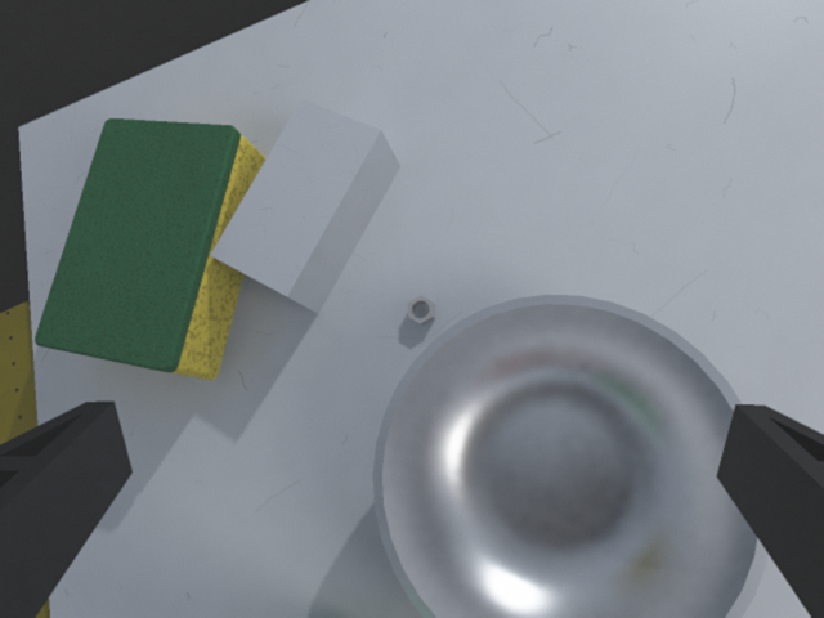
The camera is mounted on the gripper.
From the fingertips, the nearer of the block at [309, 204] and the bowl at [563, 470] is the bowl.
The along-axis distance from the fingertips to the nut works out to 4.9 in.
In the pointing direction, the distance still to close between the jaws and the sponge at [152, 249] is 5.1 in.
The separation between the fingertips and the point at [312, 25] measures 9.2 in.
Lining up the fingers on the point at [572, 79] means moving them 2.4 in right and 2.0 in up.
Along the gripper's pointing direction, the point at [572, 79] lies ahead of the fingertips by 6.7 in.
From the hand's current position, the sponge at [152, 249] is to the left.
